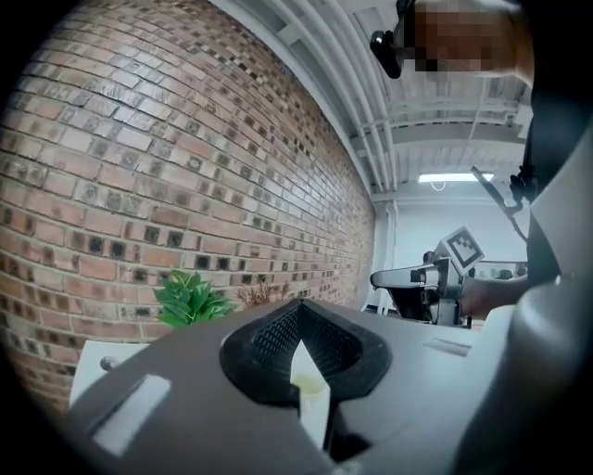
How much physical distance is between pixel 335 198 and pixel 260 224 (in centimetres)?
83.0

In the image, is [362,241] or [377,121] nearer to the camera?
[377,121]

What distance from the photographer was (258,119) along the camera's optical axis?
523 mm

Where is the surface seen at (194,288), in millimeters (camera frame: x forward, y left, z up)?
(246, 222, -113)

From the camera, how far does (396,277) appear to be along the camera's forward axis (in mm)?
183

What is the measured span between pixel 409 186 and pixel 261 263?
3.017m

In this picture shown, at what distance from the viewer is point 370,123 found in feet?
3.682

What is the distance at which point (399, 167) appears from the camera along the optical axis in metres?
2.231

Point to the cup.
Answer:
(313, 406)

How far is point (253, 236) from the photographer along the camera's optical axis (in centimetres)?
56.1

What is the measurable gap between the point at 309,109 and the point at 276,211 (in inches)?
34.39

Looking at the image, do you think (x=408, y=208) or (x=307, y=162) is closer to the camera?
(x=307, y=162)

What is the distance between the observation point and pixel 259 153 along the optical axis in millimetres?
556

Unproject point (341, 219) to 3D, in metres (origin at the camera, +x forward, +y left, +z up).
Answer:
(1.307, -0.411, 0.151)

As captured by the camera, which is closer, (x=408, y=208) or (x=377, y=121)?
(x=377, y=121)

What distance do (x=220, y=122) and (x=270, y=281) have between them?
70.4 centimetres

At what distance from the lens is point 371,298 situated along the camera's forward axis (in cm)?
287.0

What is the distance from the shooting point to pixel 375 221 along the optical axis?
3.198 m
